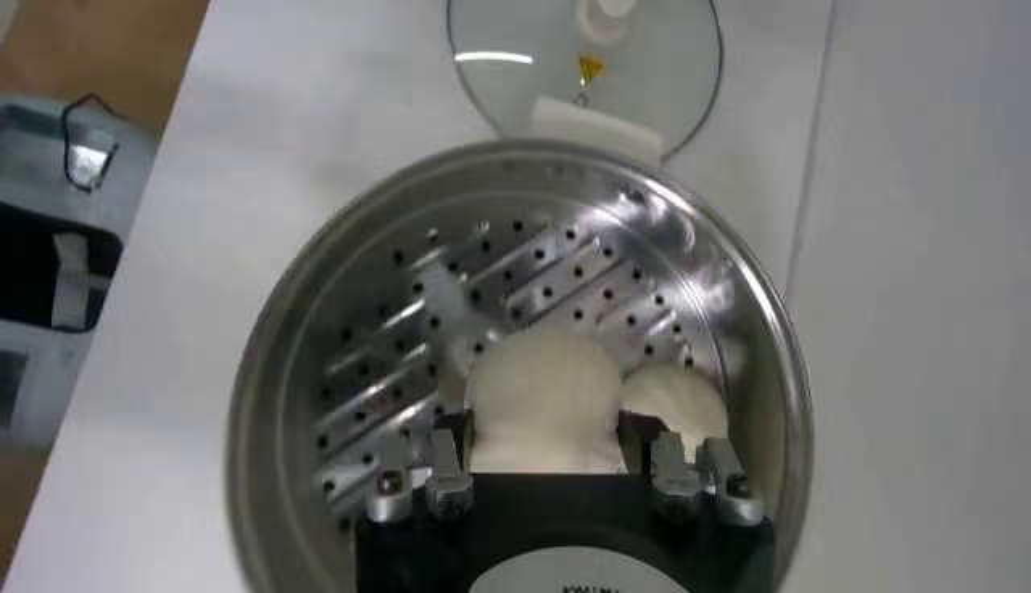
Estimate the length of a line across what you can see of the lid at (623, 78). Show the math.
Actual size ≈ 27.0 cm
Opposite edges: (463, 78), (719, 78)
Size in the image = 719 − 463 = 256 px
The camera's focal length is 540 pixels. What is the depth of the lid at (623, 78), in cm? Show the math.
Distance from the camera = focal length × actual size / size in the image = 540 × 27.0 / 256 = 57.0 cm
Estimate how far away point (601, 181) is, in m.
0.308
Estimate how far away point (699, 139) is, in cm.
54.8
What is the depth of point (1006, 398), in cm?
57.3
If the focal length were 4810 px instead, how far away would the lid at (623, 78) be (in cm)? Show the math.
Distance from the camera = focal length × actual size / size in the image = 4810 × 27.0 / 256 = 507.3 cm
